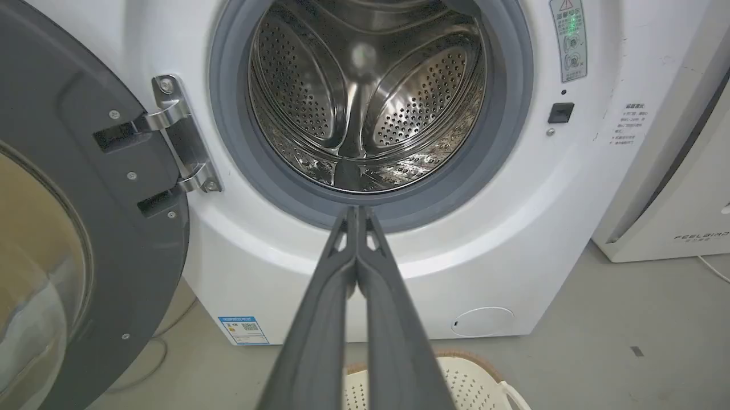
- Roughly how far is the spot at (430, 75) from the spot at (636, 30) in the actual scene?
- 17.5 inches
- is the spot at (636, 30) more distant from the lens than the spot at (430, 75)
- no
- Of the two, the spot at (575, 146) and the spot at (662, 43), which is closest to the camera?
- That's the spot at (662, 43).
- How far is the spot at (132, 236) from where the picture was taken?
- It's roughly 11.0 inches from the lens.
- From the camera, how far is the spot at (105, 94)?
- Depth: 8.9 inches.
- Distance of the spot at (439, 296) from the lens?
- Its depth is about 18.5 inches.
- need distance the spot at (662, 43) to the spot at (439, 296)
- Somewhere around 16.3 inches.
